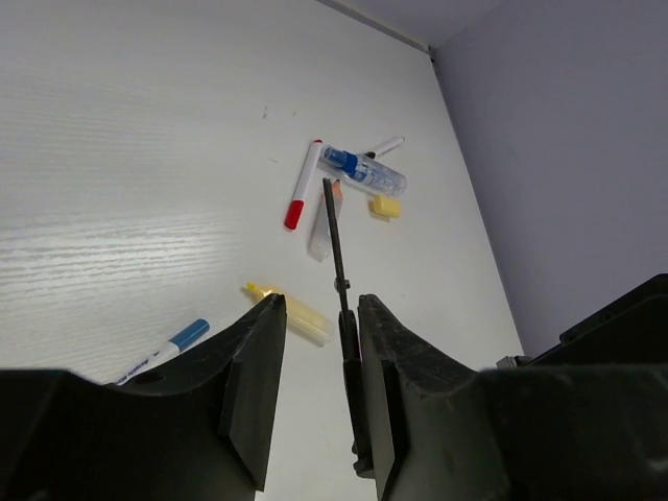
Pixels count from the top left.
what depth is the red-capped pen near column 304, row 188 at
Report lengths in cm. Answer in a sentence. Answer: I'd say 42.5 centimeters.
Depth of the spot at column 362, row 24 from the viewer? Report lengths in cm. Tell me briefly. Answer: Somewhere near 62.3 centimeters.
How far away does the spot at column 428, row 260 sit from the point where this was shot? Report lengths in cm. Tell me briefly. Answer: Around 57.2 centimeters.
